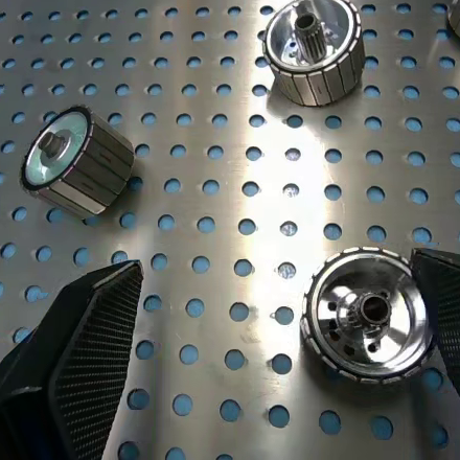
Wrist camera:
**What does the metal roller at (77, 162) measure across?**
36 millimeters

